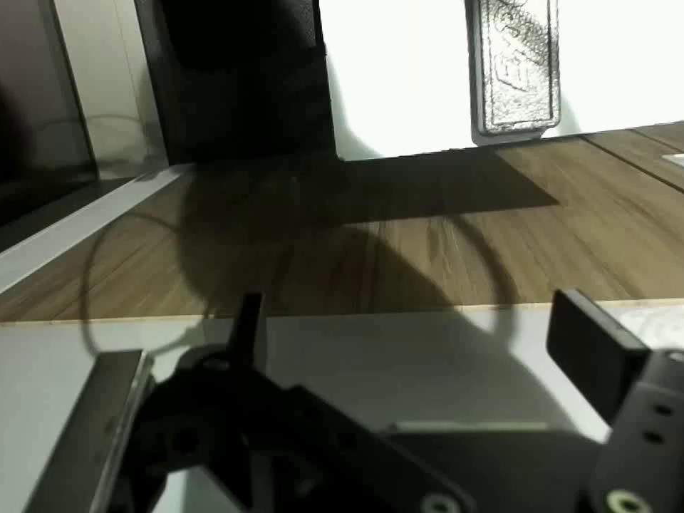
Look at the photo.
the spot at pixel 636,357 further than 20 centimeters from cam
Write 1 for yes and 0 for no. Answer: 0
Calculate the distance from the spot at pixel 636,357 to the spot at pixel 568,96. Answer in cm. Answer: 29.9 centimeters
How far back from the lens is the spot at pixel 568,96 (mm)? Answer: 378 millimeters
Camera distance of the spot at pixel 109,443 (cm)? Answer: 8.7 centimeters
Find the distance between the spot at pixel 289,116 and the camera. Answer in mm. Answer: 1336 millimeters
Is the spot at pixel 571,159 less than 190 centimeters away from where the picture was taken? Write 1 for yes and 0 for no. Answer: 1
